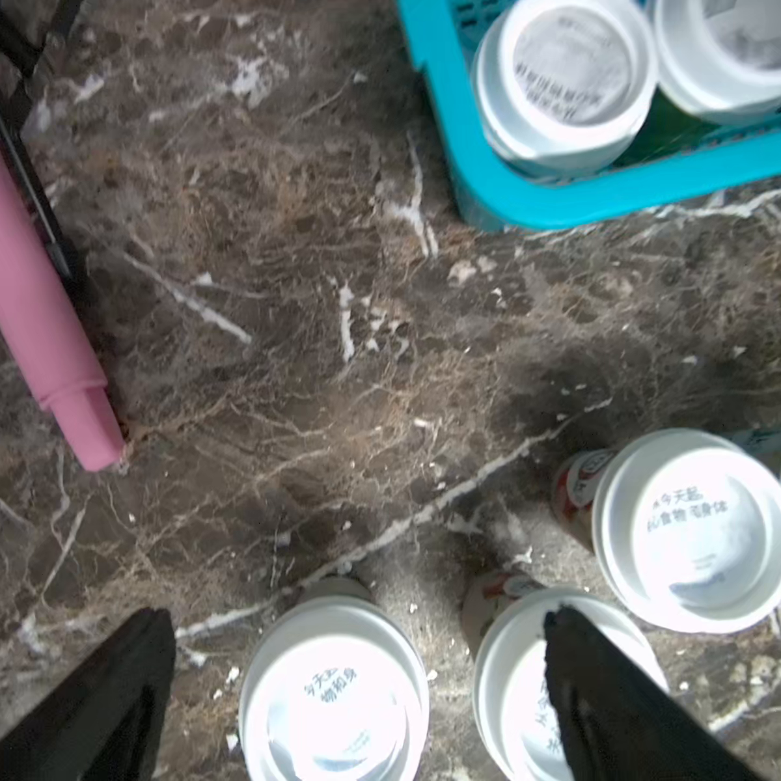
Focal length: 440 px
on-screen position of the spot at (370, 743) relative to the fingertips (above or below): below
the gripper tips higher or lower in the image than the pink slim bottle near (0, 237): lower
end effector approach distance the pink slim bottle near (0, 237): 15.5 cm
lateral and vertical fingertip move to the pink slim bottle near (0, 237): 17.2 cm left, 5.0 cm up
